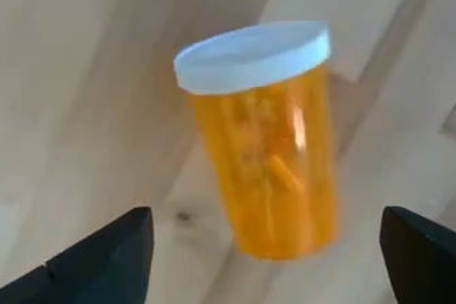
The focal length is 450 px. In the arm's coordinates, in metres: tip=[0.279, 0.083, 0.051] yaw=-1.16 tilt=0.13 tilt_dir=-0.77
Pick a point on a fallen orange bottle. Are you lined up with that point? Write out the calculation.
Fallen orange bottle: at (264, 146)
Spot straight below the gripper: (260, 189)
Gap right in the picture ≈ 0.001 m
Gap up in the picture ≈ 0.014 m
Picture right, in the arm's axes = (cos(yaw), sin(yaw)) = (cos(-1.16), sin(-1.16)) = (0.399, -0.917)
Picture up, in the arm's axes = (-sin(yaw), cos(yaw)) = (0.917, 0.399)
Move = gap right · picture right + gap up · picture up = 0.001 · (0.399, -0.917) + 0.014 · (0.917, 0.399) = (0.013, 0.005) m
Target = tip + move = (0.279, 0.083) + (0.013, 0.005) = (0.292, 0.088) m
Distance to move = √(0.013² + 0.005²) = 0.014 m
Lined up (within 0.02 m)? 0.014 < 0.02, so yes
